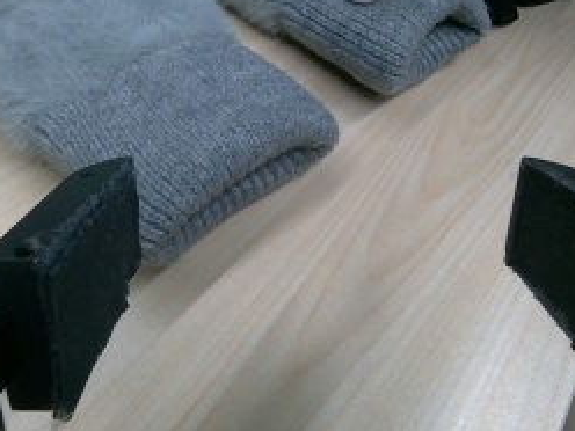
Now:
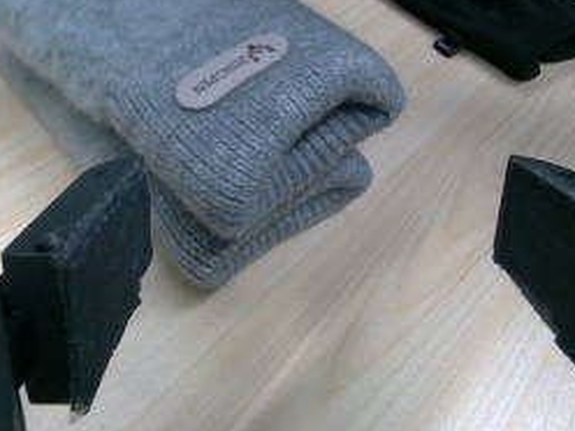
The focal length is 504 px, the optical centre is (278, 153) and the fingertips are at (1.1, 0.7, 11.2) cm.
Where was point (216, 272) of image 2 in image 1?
[162, 248]
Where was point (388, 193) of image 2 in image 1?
[357, 151]
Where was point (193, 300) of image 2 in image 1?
[141, 279]
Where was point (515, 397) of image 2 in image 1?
[498, 366]
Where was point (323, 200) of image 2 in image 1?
[284, 161]
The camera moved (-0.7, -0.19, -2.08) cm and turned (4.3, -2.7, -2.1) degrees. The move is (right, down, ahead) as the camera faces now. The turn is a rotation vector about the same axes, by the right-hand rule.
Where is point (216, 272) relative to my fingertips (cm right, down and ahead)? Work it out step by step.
Match in image 1: (162, 248)
Lens distortion: small
With the camera's turn undone = (162, 248) rotated by (-4.3, 2.7, 2.1) degrees = (181, 283)
Parallax in x = 181 − 216 = -35 px
Pixels from centre = 181 − 278 = -97 px
Depth = (focal length × move right − pixels from centre × move ahead) / parallax = (504 × (-0.7) − (-97) × (-2.08)) / (-35) = (-352.8 − 201.76) / (-35) = -554.56 / (-35) = 15.8 cm
Right of the camera = (x − centre x) × depth / focal length = (216 − 278) × 15.8 / 504 = -1.9 cm
Down from the camera = (y − centre y) × depth / focal length = (272 − 153) × 15.8 / 504 = 3.7 cm
Offset = (right, down, depth) − fingertips = (-1.9, 3.7, 15.8) − (1.1, 0.7, 11.2) = (-3.0, 3.0, 4.6) cm
Between the fingers? no
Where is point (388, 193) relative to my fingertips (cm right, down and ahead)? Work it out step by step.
Match in image 1: (357, 151)
Lens distortion: small
With the camera's turn undone = (357, 151) rotated by (-4.3, 2.7, 2.1) degrees = (381, 192)
Parallax in x = 381 − 388 = -7 px, too small to triangulate
Estimated depth ≈ 21.5 cm
Right of the camera = (x − centre x) × depth / focal length = (388 − 278) × 21.5 / 504 = 4.7 cm
Down from the camera = (y − centre y) × depth / focal length = (193 − 153) × 21.5 / 504 = 1.7 cm
Offset = (right, down, depth) − fingertips = (4.7, 1.7, 21.5) − (1.1, 0.7, 11.2) = (3.6, 1.0, 10.3) cm
Between the fingers? no
